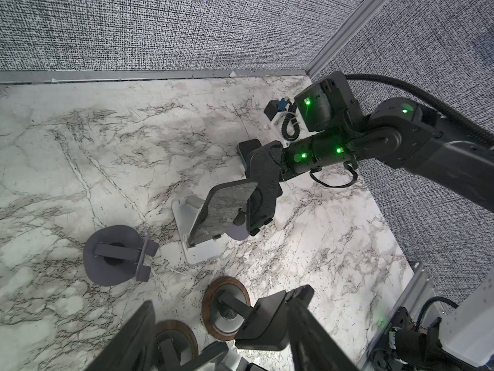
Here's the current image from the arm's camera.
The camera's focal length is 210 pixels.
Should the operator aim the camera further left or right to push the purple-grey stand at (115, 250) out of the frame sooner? right
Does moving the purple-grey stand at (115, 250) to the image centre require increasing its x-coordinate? yes
